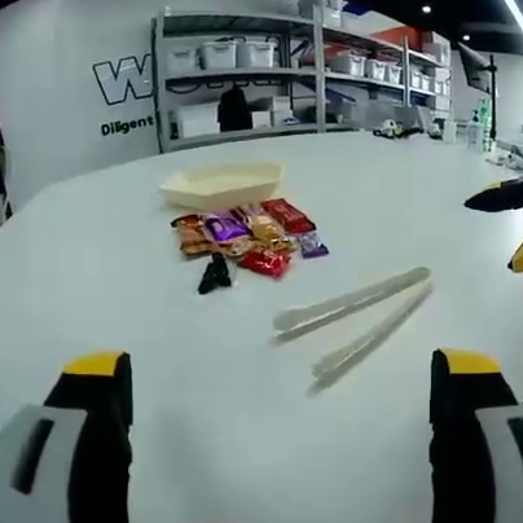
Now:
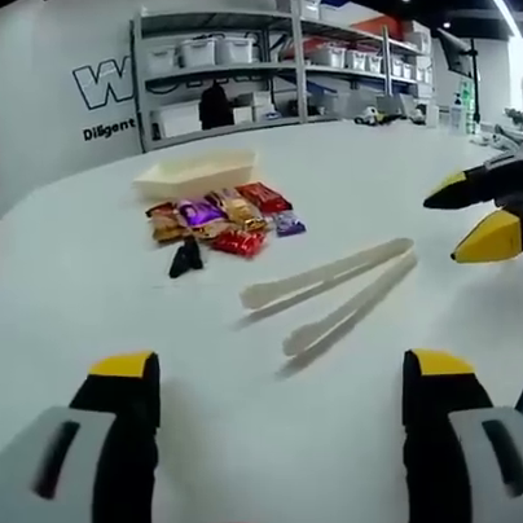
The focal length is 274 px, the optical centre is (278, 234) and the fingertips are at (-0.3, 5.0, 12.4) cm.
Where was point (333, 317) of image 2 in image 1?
[358, 342]
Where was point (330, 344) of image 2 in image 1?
[353, 367]
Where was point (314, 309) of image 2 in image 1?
[341, 334]
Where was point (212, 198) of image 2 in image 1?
[238, 214]
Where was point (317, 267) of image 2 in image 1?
[344, 294]
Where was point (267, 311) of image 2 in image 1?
[294, 333]
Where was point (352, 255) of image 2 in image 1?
[375, 284]
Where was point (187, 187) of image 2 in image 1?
[213, 199]
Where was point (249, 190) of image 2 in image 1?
[273, 207]
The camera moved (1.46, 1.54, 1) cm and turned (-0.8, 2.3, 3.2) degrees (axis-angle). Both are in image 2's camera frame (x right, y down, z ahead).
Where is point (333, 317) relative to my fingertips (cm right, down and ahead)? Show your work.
In image 1: (358, 342)
Lens distortion: too large to triangulate
Depth ≈ 15.7 cm
Right of the camera ≈ 3.3 cm
Down from the camera ≈ 5.0 cm
Offset = (right, down, depth) - fingertips = (3.3, 5.0, 15.7) - (-0.3, 5.0, 12.4) = (3.6, 0.0, 3.3) cm
Is that point where the fingertips would close? no
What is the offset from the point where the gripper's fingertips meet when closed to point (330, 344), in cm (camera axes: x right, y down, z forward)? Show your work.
In image 1: (353, 367)
Lens distortion: too large to triangulate
Depth ≈ 13.9 cm
Right of the camera ≈ 2.8 cm
Down from the camera ≈ 6.0 cm
Offset = (right, down, depth) - fingertips = (2.8, 6.0, 13.9) - (-0.3, 5.0, 12.4) = (3.1, 1.0, 1.5) cm
Is that point where the fingertips would close? maybe
